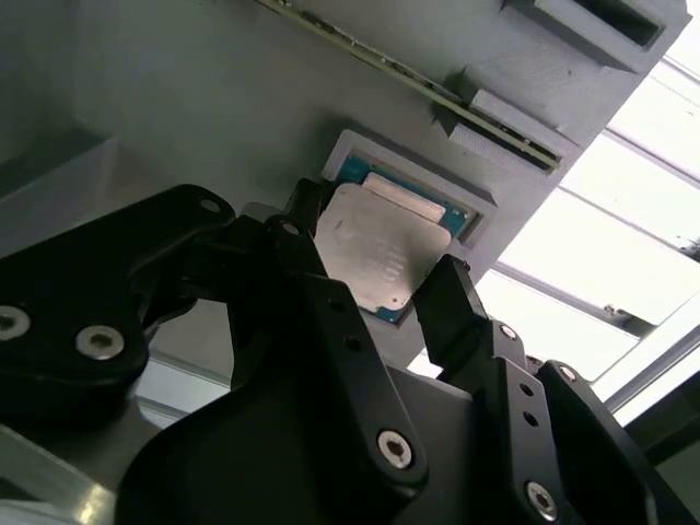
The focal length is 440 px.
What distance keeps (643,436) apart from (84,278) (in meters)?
1.818

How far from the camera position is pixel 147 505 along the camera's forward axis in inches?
2.03

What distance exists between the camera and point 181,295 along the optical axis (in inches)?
3.92

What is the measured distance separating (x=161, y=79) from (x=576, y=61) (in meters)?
0.128

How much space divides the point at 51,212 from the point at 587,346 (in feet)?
0.707

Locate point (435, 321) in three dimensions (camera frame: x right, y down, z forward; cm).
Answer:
(2.8, 2.0, 14.0)

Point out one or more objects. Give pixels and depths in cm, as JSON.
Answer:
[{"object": "grey tray", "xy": [197, 97], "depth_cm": 14.0}, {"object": "cpu", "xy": [381, 243], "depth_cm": 14.7}]

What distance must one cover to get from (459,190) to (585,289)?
8.1 cm

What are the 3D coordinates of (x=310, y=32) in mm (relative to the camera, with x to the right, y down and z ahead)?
(-11, -68, 128)

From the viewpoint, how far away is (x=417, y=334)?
0.598 feet

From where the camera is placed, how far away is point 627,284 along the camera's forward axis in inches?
6.98

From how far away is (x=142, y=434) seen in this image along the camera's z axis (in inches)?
2.46

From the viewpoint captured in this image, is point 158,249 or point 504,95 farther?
point 504,95

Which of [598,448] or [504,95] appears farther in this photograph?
[504,95]

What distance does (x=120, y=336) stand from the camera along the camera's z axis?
0.065 meters

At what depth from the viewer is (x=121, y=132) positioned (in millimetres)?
147

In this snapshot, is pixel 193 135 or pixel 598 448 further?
pixel 193 135

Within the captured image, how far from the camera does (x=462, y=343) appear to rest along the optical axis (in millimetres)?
124
